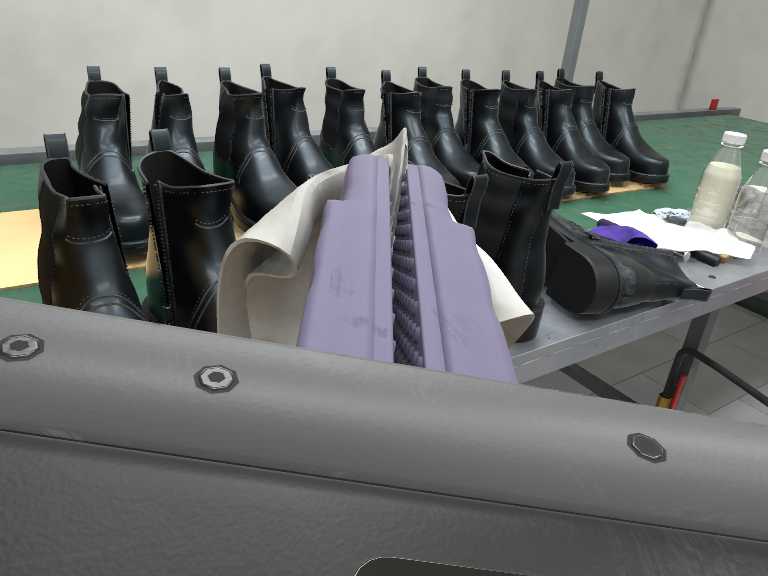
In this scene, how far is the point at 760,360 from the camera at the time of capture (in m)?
2.408

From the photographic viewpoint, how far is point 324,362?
7.5 cm

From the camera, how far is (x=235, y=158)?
2.957 ft

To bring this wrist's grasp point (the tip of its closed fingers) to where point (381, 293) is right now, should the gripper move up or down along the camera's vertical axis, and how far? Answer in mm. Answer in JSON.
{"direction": "down", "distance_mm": 27}

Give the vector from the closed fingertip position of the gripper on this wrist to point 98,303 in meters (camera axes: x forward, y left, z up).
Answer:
(0.276, 0.211, -0.038)

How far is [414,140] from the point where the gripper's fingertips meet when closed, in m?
0.901

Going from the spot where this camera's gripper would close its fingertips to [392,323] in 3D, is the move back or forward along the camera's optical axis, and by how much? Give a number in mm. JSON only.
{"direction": "back", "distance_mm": 78}

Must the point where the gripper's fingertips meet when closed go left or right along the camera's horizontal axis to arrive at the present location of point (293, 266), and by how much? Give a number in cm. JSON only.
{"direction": "left", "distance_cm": 2.6}

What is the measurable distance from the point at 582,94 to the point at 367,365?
138.3 centimetres

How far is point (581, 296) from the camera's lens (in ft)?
2.347

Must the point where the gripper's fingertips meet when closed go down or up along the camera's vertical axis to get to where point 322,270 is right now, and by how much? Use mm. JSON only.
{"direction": "down", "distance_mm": 23}

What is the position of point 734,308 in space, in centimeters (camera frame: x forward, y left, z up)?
(281.1, -157.2, -9.2)

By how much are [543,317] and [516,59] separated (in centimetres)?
175.3

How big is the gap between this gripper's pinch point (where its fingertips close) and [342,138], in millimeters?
886

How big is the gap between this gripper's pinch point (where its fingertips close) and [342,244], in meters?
0.062

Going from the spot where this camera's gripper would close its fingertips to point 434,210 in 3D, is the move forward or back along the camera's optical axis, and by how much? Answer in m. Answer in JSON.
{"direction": "back", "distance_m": 0.034}

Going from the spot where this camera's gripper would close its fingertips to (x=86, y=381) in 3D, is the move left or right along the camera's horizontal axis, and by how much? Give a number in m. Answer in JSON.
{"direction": "left", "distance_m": 0.032}

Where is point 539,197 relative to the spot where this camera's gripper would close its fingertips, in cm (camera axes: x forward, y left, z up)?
(42.7, -15.0, 6.2)

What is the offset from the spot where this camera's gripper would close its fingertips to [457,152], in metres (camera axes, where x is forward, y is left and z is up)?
(0.940, -0.130, 0.217)

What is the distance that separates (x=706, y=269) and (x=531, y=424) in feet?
3.120
